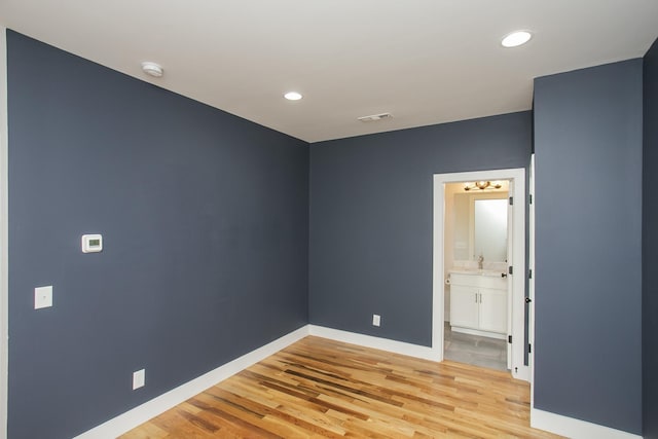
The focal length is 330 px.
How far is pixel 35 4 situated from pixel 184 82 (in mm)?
1021

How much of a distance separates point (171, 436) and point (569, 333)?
297cm

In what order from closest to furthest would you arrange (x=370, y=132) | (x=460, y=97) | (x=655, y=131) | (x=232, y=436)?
(x=655, y=131), (x=232, y=436), (x=460, y=97), (x=370, y=132)

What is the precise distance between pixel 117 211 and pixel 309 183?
8.53 feet

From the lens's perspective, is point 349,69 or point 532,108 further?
point 532,108

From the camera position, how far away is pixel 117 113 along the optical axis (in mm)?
2449

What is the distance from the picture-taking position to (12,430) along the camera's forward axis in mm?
1908

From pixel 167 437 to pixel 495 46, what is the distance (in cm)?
346

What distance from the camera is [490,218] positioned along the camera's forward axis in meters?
5.08

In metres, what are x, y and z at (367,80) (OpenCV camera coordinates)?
(0.30, -1.09, 2.60)

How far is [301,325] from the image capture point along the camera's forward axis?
177 inches

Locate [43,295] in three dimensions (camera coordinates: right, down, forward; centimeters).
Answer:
(-176, 47, 205)

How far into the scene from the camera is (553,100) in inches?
98.0

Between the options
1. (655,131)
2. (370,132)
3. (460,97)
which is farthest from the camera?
(370,132)

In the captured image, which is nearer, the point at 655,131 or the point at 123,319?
the point at 655,131

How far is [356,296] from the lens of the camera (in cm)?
429

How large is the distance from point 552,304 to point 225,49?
2.91m

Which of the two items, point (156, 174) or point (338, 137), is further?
point (338, 137)

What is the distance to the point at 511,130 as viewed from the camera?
336 cm

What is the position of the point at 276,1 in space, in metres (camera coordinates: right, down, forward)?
(-0.27, -1.10, 1.66)

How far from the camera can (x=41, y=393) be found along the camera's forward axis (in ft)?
6.66

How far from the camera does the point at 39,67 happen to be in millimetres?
2039

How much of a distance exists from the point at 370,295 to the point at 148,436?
2.63 m
